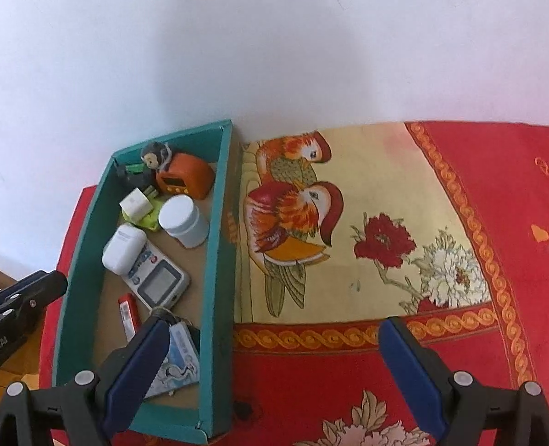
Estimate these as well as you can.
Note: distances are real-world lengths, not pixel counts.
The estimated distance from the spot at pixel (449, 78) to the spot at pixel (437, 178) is 13 centimetres.
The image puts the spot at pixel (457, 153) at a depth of 27 centimetres.
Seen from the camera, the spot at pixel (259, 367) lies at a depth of 20 centimetres.
